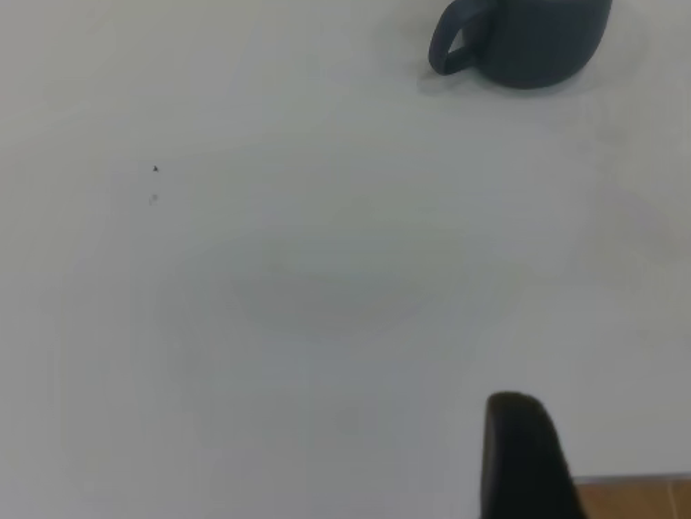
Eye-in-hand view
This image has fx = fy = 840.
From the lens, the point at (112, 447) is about 47.2 centimeters away.
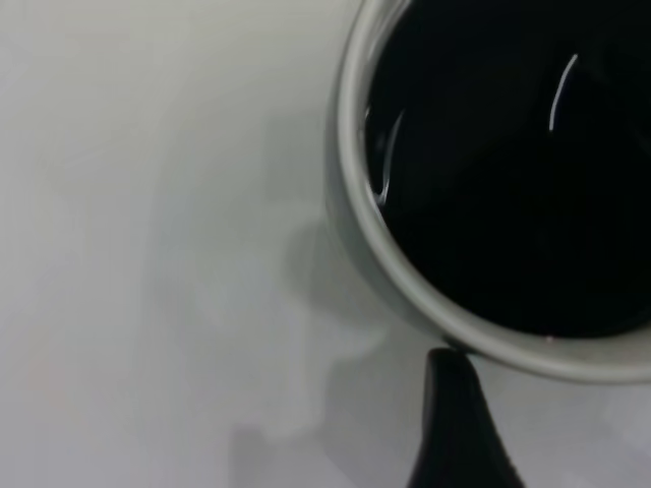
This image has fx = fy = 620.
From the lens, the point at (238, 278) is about 19.8 centimeters away.
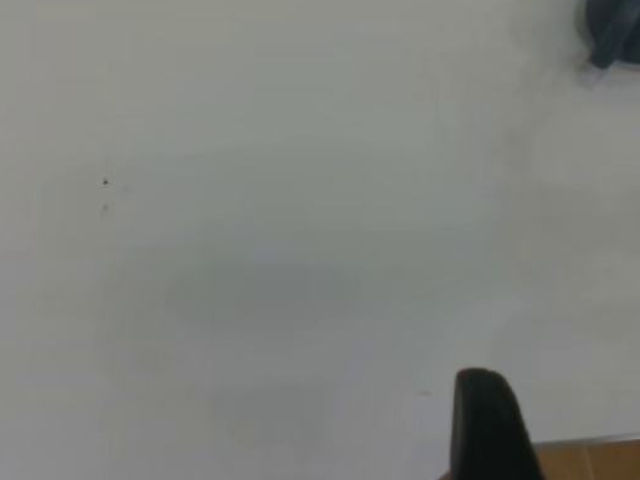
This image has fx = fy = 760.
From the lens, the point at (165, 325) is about 49.4 centimeters away.
